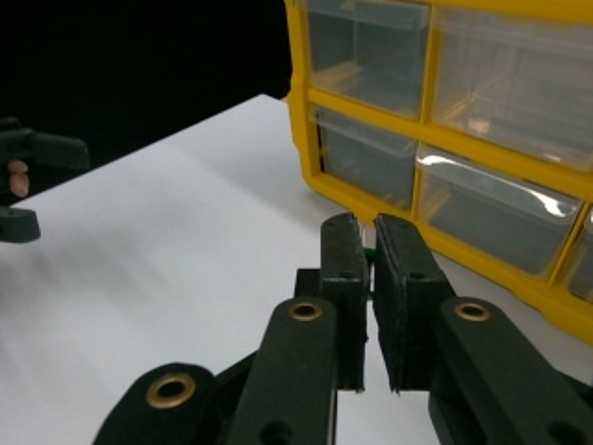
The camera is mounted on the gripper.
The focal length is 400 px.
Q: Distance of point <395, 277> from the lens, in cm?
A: 8.0 cm.
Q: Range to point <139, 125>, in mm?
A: 1263 mm, roughly.
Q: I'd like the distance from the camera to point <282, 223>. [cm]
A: That's 41.3 cm.
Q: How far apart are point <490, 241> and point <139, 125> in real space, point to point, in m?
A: My estimate is 1.184 m.
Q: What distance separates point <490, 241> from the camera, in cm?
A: Estimated at 30.6 cm.
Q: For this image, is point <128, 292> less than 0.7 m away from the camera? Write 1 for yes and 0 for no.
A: 1
